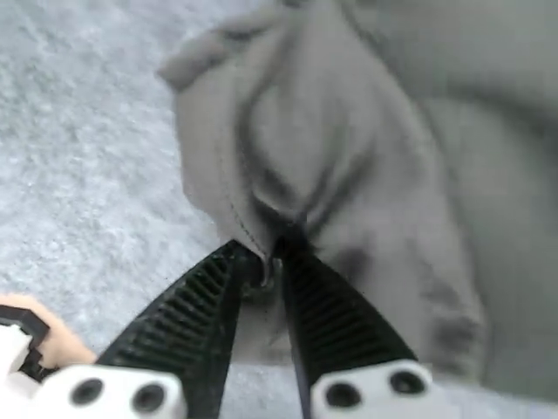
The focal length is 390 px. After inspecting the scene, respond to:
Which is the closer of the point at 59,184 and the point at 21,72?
the point at 21,72

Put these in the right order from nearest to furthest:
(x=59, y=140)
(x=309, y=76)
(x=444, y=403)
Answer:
(x=444, y=403)
(x=309, y=76)
(x=59, y=140)

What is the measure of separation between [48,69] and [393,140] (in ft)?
0.310

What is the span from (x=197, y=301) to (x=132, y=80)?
0.199ft

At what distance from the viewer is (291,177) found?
0.367ft

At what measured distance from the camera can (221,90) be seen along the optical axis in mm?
101

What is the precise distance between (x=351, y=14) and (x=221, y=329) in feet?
0.258

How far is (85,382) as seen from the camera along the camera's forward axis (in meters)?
0.076

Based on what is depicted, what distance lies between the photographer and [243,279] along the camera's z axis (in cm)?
12.1

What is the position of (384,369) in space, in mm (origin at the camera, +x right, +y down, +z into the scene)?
(22, 33, 78)

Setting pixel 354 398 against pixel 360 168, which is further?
pixel 360 168

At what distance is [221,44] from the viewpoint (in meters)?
0.096

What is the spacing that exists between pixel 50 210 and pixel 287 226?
0.084 m

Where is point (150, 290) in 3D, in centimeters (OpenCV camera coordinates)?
(-4.8, 3.4, 15.3)

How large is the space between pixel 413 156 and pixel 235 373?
4.94 inches

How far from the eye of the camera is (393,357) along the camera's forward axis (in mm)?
83

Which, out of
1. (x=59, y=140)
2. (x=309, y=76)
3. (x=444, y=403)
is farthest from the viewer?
(x=59, y=140)

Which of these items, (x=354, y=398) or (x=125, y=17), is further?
(x=125, y=17)

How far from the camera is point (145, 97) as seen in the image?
10.8 centimetres

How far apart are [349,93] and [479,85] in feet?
0.096

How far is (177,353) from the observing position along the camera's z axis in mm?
86

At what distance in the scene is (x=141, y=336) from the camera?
0.090m

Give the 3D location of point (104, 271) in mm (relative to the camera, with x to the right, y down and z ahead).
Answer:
(-65, 26, 152)
